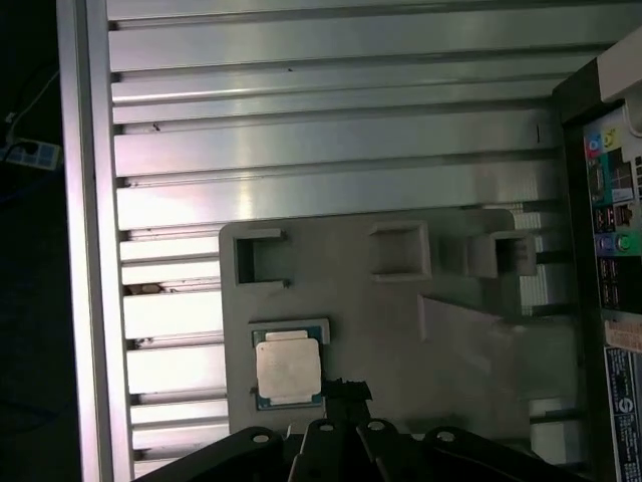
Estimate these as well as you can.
* **farther from lens, pixel (430, 157) or pixel (38, 426):** pixel (38, 426)
* **pixel (204, 231) z-depth:** 29.4 cm
* **camera-to-pixel (88, 289) distance:** 28.8 cm
* **viewer distance to pixel (57, 331):** 107.9 cm
